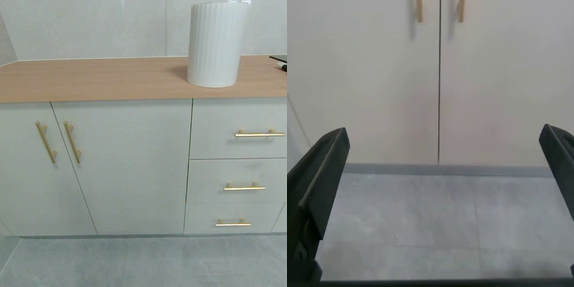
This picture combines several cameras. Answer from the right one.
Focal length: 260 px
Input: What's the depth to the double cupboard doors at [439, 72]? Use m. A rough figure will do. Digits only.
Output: 0.64
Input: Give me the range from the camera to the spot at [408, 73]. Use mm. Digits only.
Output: 642
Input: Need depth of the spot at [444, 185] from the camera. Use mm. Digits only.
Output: 979
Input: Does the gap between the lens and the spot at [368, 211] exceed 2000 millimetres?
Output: No.
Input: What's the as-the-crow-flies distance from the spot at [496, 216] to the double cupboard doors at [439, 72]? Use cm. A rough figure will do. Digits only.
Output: 52
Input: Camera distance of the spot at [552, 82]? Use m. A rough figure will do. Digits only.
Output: 0.65
